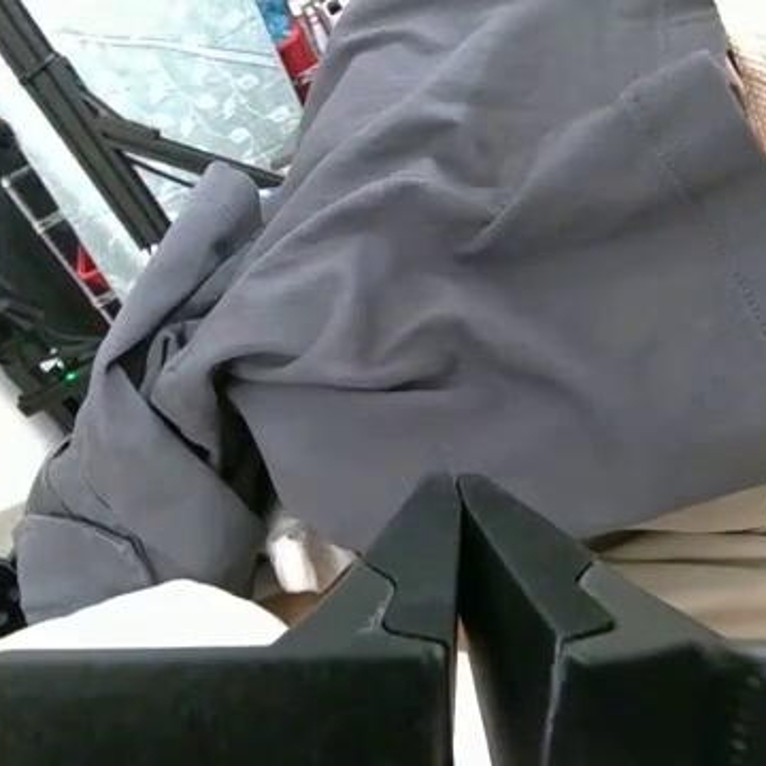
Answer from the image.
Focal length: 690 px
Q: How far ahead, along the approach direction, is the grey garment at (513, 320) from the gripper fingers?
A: Only counting the approach direction, the grey garment at (513, 320) is forward of the fingertip plane by 12.9 centimeters.
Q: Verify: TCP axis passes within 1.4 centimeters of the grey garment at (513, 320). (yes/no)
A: no
